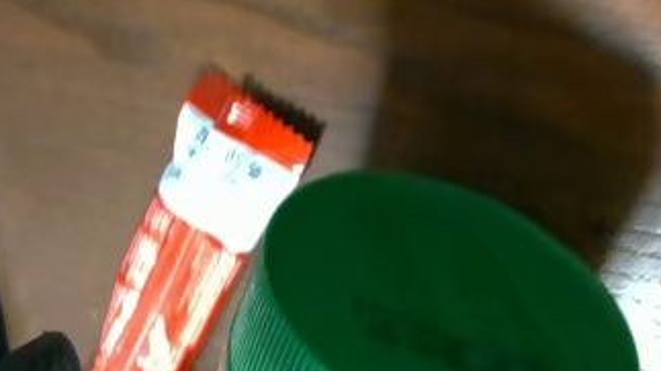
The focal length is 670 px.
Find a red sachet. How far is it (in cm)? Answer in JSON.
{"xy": [238, 162], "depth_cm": 15.4}
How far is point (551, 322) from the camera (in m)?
0.105
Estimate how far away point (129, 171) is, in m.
0.178
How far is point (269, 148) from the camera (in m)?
0.151
